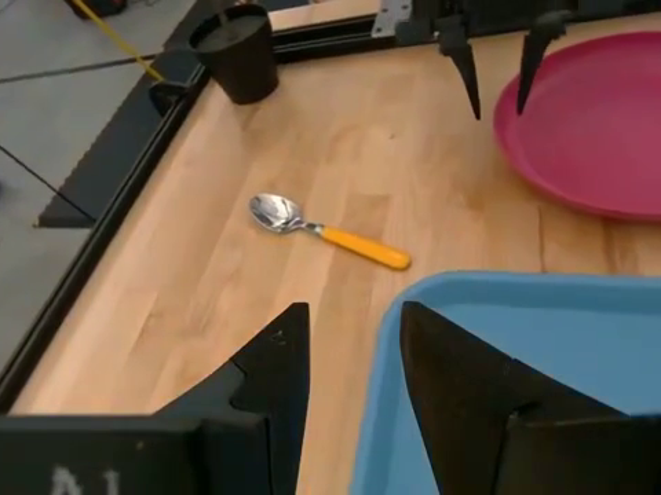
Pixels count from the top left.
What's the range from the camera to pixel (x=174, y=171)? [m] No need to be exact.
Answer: 0.61
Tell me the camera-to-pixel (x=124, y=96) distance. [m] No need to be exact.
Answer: 2.71
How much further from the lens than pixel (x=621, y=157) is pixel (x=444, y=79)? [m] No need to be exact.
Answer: 0.15
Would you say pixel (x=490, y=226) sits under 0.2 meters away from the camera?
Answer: No
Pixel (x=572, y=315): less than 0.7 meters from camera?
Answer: Yes
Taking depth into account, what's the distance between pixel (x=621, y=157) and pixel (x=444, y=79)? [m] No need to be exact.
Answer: 0.23
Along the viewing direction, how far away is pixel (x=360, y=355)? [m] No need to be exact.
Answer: 0.38
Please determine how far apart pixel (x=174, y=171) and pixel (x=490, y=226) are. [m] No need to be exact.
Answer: 0.42
